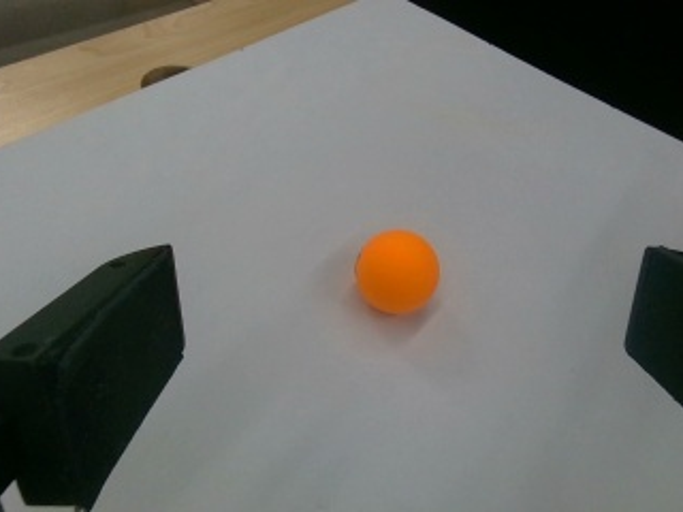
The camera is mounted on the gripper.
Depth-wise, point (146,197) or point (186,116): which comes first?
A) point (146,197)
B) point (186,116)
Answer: A
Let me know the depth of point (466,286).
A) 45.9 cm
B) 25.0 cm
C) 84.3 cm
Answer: B
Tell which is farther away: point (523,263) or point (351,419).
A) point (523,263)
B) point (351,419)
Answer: A
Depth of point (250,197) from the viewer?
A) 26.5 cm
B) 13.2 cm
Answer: A
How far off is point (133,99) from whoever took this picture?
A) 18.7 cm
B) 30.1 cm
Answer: B
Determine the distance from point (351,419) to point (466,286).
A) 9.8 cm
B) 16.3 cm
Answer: A
